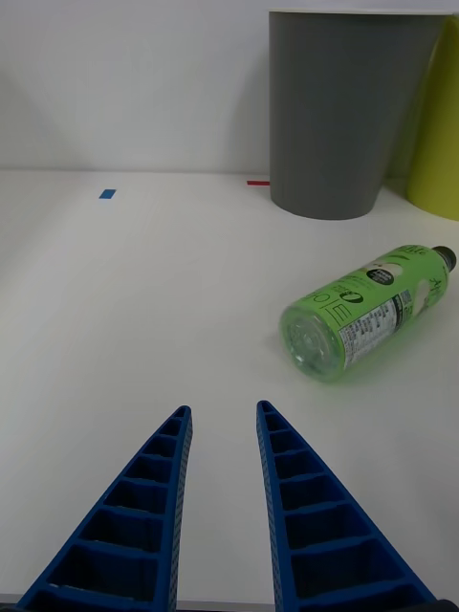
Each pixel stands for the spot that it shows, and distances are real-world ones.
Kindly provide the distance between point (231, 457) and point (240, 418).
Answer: Measured point to point, point (231, 457) and point (240, 418) are 3.1 centimeters apart.
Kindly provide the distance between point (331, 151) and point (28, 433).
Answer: Measured point to point, point (331, 151) and point (28, 433) are 43.3 centimeters apart.
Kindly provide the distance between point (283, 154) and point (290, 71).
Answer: Measured point to point, point (283, 154) and point (290, 71) are 9.8 centimeters apart.
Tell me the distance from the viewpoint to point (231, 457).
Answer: The estimated depth of point (231, 457) from the camera is 24.5 centimeters.
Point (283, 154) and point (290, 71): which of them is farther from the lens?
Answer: Of point (283, 154) and point (290, 71), the one sitting further away is point (283, 154).
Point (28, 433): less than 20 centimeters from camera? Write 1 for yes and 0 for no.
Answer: 0
